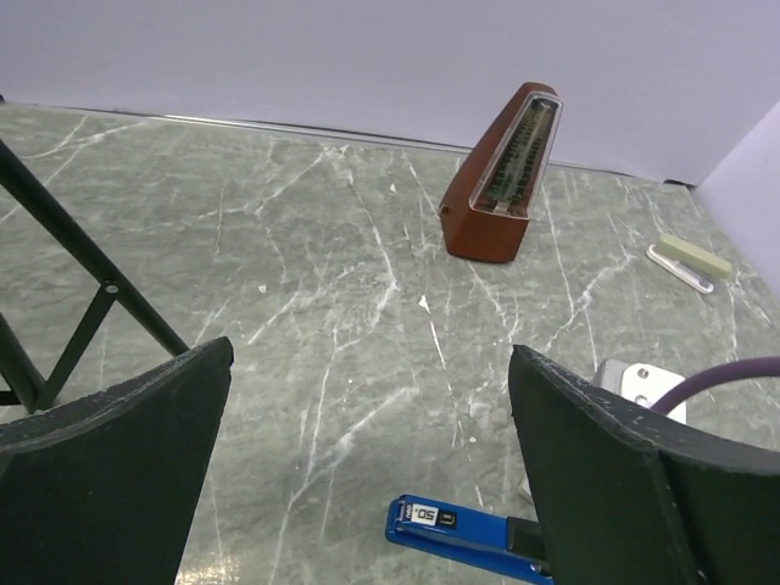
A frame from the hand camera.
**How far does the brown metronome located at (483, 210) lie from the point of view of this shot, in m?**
0.562

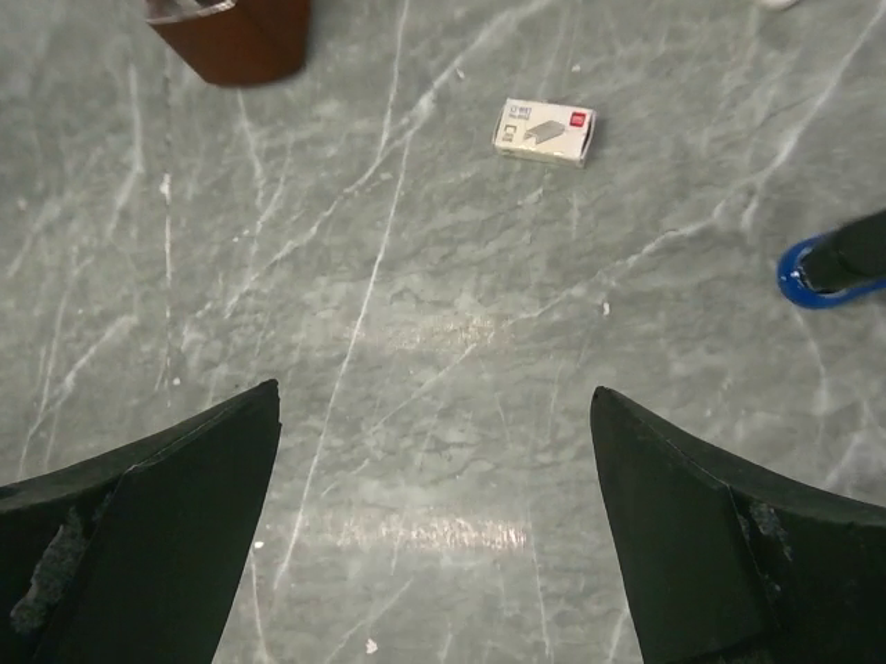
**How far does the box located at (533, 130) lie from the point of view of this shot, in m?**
0.327

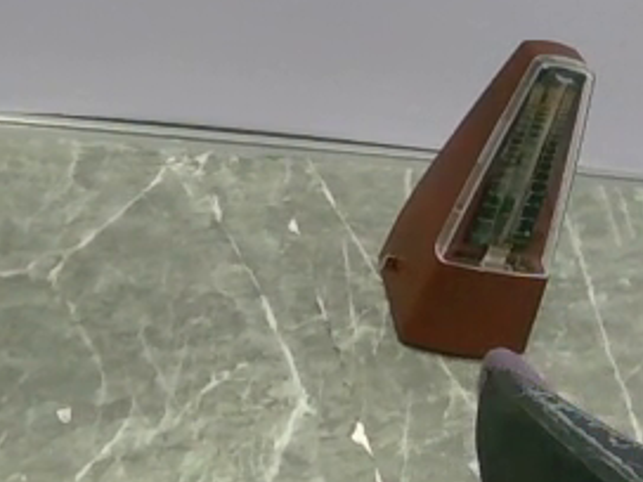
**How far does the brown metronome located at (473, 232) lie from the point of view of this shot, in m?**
0.592

